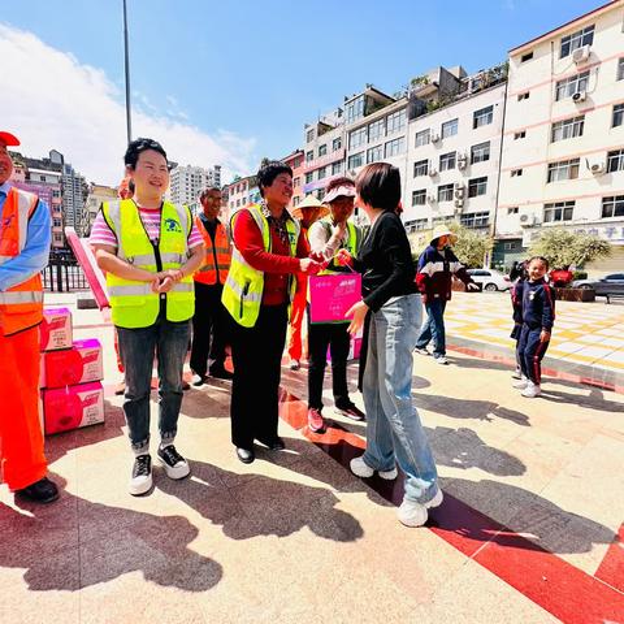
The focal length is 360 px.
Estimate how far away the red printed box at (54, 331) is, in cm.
261.7
